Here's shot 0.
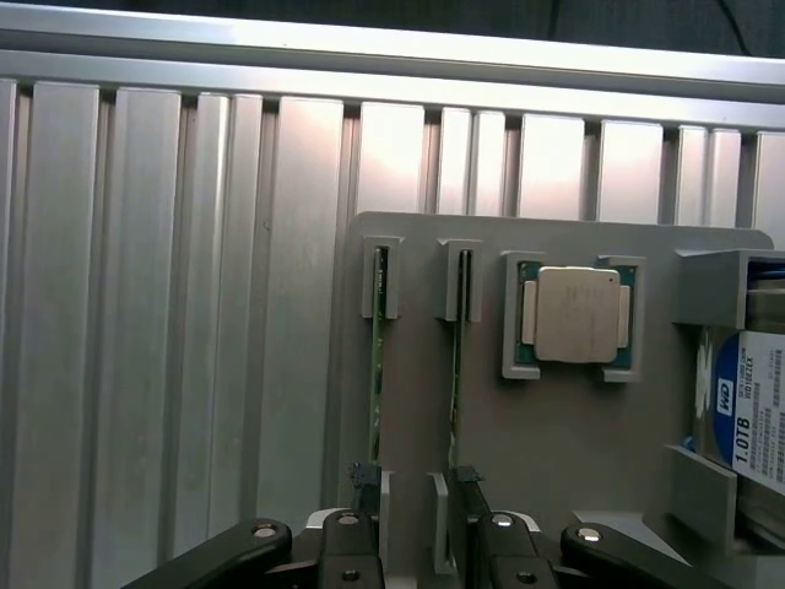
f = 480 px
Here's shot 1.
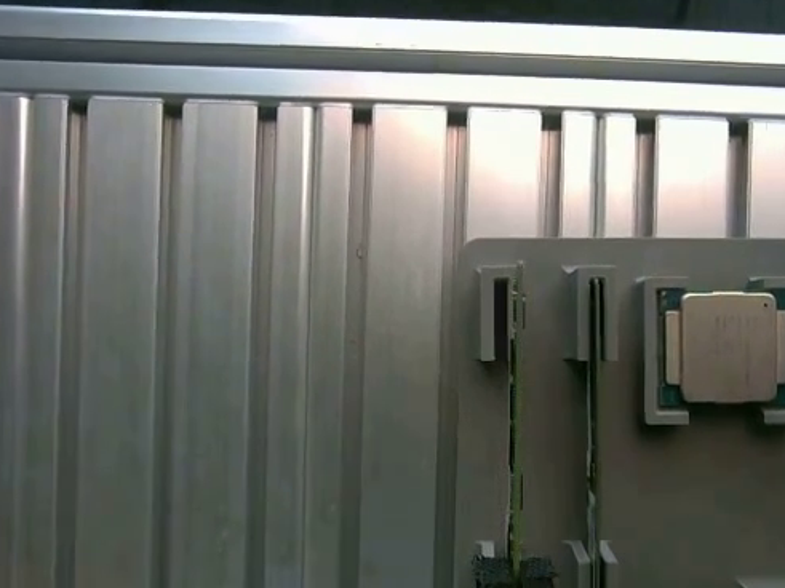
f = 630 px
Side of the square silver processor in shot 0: right.
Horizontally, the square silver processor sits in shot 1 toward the right.
